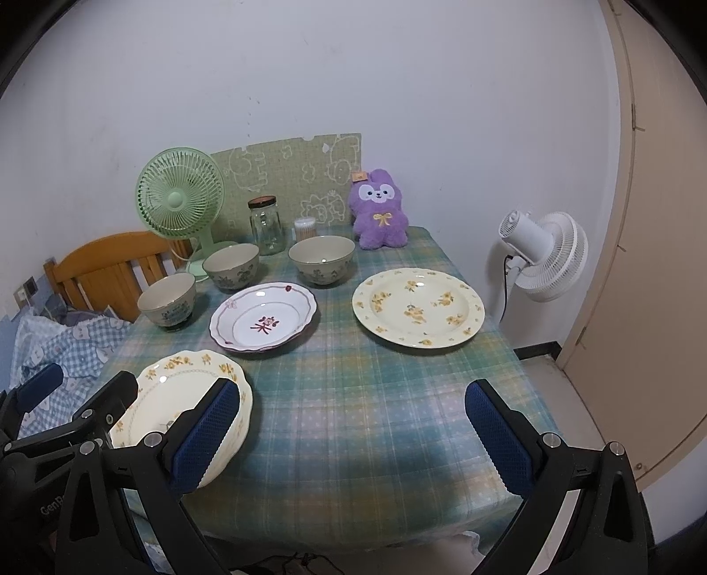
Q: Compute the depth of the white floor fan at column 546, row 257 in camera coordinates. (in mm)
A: 617
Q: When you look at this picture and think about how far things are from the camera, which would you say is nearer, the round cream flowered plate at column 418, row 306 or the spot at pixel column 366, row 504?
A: spot at pixel column 366, row 504
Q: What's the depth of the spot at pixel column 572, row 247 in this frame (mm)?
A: 532
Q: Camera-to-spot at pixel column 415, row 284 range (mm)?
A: 480
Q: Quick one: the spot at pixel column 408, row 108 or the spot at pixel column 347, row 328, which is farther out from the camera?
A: spot at pixel column 408, row 108
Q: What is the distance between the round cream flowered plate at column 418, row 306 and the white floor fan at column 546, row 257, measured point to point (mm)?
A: 489
